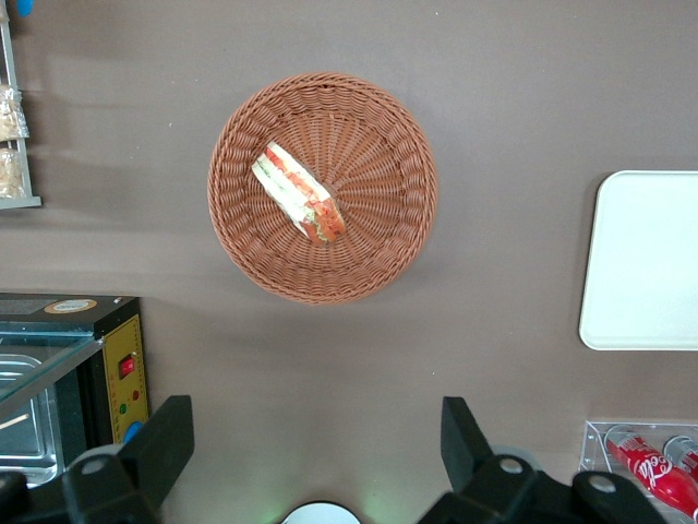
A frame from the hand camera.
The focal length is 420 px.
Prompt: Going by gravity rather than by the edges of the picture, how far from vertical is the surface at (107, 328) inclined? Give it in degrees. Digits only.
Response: 2

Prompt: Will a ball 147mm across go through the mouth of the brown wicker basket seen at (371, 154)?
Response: yes

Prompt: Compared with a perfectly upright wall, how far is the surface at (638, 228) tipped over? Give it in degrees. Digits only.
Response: 90

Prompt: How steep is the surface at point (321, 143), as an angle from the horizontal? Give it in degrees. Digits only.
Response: 0

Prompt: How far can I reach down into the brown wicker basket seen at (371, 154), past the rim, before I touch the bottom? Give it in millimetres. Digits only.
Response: 48

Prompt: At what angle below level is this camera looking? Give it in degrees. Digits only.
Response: 78

